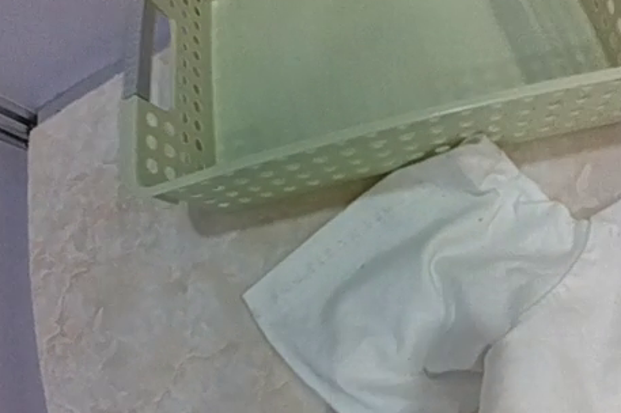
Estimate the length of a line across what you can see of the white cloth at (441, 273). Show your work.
True span ≈ 17.2 cm
Edges: (319, 392), (533, 184)
Span in pixels = √((533 - 319)² + (392 - 184)²) = 298 px
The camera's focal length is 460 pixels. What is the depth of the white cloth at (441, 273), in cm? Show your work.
Distance = focal length × true span / span in pixels = 460 × 17.2 / 298 = 26.6 cm
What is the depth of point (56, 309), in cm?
32.9
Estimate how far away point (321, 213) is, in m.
0.280
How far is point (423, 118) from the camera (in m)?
0.191
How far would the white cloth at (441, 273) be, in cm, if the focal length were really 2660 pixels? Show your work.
Distance = focal length × true span / span in pixels = 2660 × 17.2 / 298 = 153.5 cm
